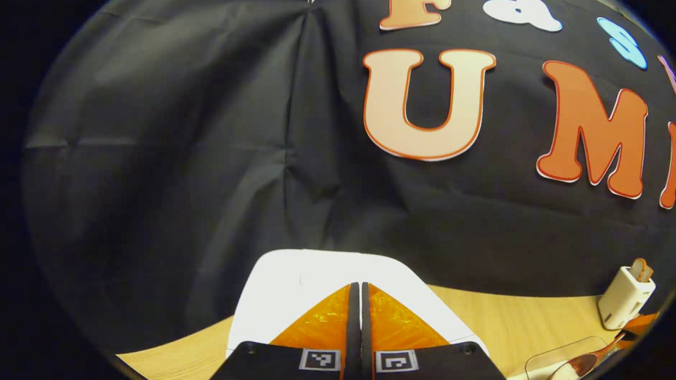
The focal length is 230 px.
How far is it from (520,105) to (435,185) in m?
0.30

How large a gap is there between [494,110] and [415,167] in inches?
9.68

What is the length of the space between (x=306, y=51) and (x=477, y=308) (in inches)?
43.80

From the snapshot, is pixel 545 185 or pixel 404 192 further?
pixel 404 192

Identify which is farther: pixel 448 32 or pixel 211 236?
pixel 211 236

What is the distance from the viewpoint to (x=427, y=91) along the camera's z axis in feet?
1.56

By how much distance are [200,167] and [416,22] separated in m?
0.76

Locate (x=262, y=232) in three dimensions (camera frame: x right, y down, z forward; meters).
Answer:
(-0.238, 0.150, 0.681)

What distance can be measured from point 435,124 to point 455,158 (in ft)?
0.34

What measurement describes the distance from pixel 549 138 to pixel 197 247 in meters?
0.94

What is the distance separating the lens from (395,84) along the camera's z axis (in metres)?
0.52

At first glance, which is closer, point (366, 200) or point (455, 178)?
point (455, 178)

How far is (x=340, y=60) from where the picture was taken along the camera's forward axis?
2.126 feet

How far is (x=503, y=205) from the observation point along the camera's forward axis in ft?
1.38

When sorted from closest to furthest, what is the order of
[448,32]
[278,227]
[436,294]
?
[448,32] < [436,294] < [278,227]

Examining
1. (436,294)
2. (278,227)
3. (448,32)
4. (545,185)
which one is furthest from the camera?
(278,227)

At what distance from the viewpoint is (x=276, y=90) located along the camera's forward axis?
673mm

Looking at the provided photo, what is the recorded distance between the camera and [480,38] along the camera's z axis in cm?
36.1

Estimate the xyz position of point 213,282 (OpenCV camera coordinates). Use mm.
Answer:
(-390, 319, 575)

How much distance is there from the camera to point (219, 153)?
1.888 feet

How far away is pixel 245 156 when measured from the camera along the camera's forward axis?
2.076 ft

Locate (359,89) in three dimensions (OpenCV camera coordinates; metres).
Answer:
(0.058, -0.333, 0.609)

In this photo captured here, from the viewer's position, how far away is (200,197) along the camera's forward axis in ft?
1.81
